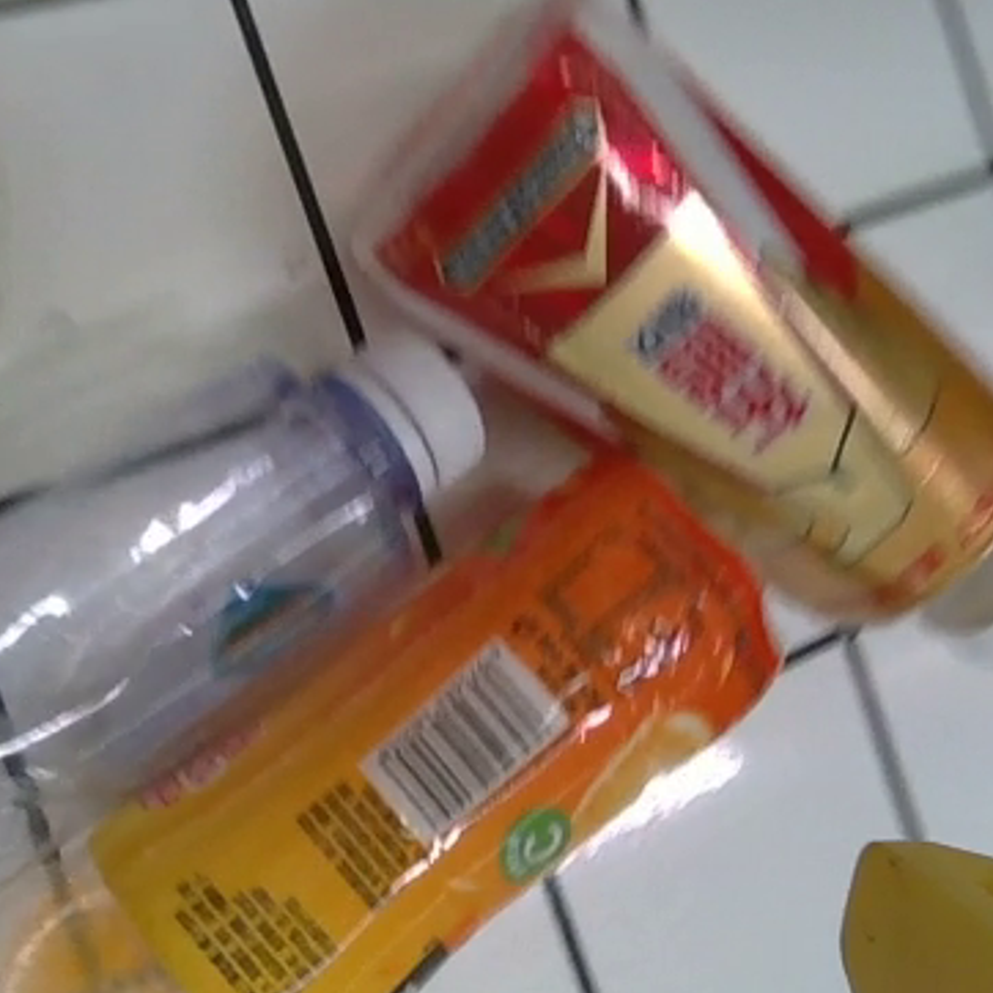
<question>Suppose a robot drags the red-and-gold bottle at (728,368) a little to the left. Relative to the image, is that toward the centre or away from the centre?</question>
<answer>Toward the centre.</answer>
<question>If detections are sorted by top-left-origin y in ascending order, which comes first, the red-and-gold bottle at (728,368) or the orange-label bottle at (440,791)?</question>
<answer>The red-and-gold bottle.</answer>
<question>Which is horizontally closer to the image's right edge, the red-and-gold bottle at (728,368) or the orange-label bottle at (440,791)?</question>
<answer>The red-and-gold bottle.</answer>
